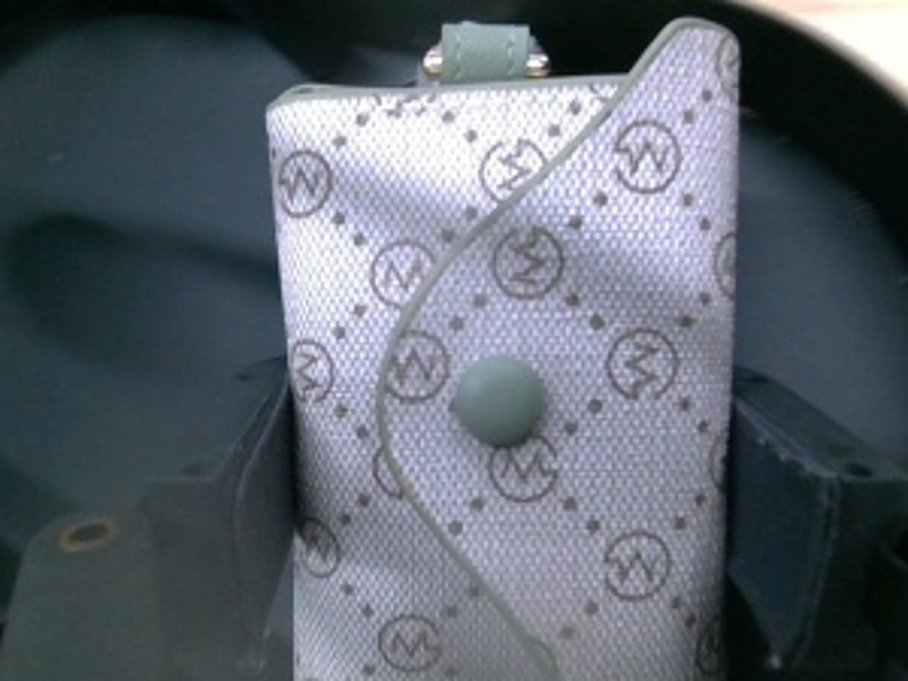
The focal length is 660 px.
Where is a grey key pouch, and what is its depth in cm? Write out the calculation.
Position in the image: (506, 394)
Edges: (292, 372), (727, 372)
Apparent size = 727 - 292 = 435 px
True size ≈ 5.5 cm
Distance = focal length * true size / apparent size = 660 * 5.5 / 435 = 8.3 cm
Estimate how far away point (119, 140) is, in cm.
17.3
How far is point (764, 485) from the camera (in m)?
0.077
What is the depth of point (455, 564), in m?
0.083
